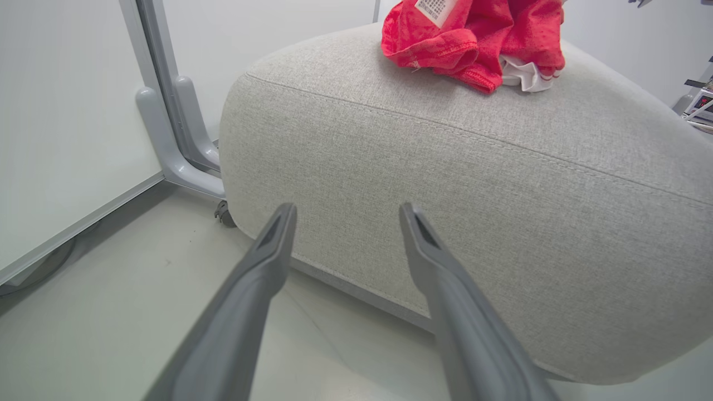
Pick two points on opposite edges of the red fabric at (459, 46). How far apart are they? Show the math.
Real span: about 15.1 cm
Endpoints: (381, 46), (560, 46)
Span in pixels = 560 - 381 = 179 px
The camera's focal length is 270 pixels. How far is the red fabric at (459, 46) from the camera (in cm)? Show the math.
Distance from the camera = focal length * real span / span in pixels = 270 * 15.1 / 179 = 22.8 cm
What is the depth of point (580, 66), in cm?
32.9
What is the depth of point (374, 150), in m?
0.245
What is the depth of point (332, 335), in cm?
40.9
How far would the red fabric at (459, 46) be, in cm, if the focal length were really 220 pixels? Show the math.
Distance from the camera = focal length * real span / span in pixels = 220 * 15.1 / 179 = 18.6 cm
